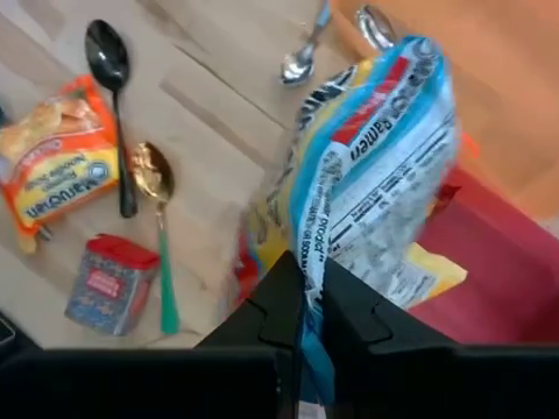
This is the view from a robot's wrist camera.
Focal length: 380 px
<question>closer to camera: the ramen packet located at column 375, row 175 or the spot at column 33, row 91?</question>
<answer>The ramen packet located at column 375, row 175.</answer>
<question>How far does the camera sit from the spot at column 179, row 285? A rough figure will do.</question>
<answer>399 mm.</answer>
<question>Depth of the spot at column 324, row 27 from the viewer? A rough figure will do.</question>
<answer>363 mm.</answer>
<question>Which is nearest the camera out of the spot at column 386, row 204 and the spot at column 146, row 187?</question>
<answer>The spot at column 386, row 204.</answer>
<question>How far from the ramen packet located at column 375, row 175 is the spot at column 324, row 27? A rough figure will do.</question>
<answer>295 mm.</answer>
